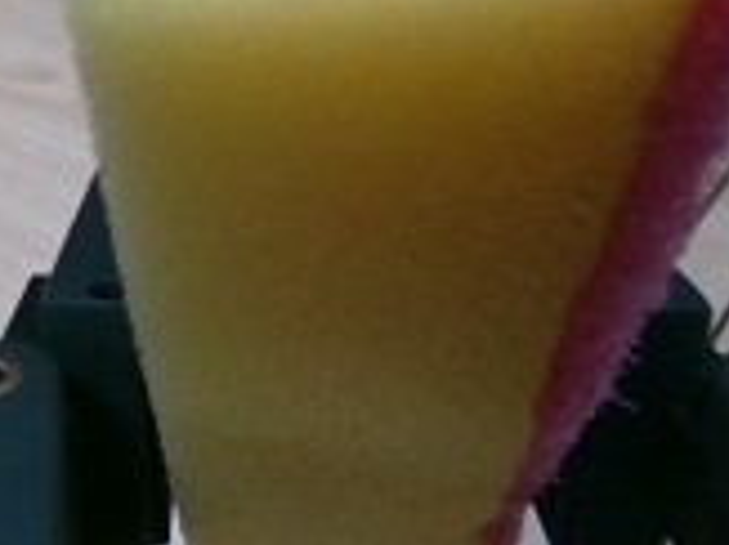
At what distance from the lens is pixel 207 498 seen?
0.066m

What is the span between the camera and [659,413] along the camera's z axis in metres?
0.082

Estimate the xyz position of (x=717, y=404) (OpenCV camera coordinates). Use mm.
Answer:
(26, 10, 76)

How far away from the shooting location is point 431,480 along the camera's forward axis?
0.063m

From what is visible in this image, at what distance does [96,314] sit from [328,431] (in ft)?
0.085

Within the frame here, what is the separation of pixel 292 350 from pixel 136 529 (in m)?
0.037

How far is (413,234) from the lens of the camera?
0.144 ft

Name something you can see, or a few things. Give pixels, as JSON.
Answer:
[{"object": "yellow sponge", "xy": [382, 145]}]

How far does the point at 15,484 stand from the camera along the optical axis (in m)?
0.060

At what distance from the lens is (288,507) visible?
6.6 cm

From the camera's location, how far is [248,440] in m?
0.059

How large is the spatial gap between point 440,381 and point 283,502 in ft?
0.059

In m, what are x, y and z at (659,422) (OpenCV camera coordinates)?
(0.023, 0.012, 0.082)

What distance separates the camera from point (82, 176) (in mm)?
301

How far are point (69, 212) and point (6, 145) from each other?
0.043 meters
